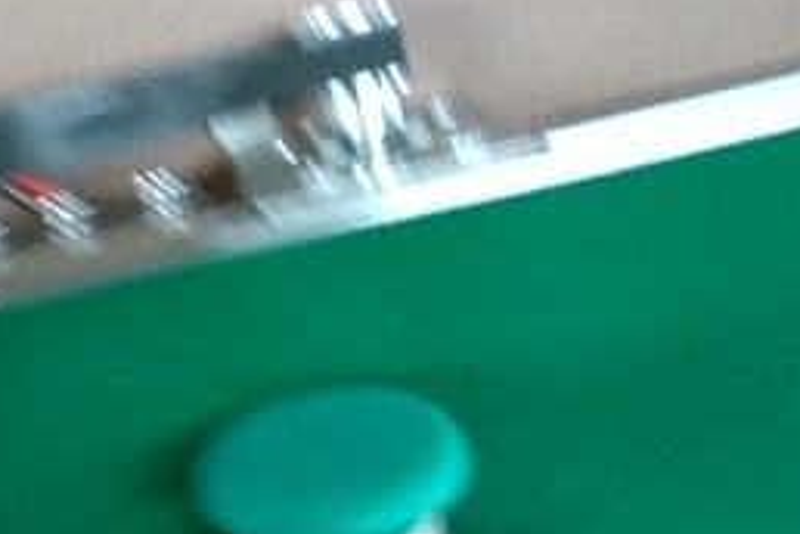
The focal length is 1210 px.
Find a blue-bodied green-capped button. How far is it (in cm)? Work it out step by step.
Pixel: (320, 476)
Edge pixels: (196, 476), (472, 476)
Span in the image = 472 - 196 = 276 px
Real span ≈ 4.3 cm
Distance from the camera = focal length · real span / span in the image = 1210 · 4.3 / 276 = 18.9 cm
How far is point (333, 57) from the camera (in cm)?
20.7
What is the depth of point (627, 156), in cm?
18.8
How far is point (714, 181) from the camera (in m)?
0.191
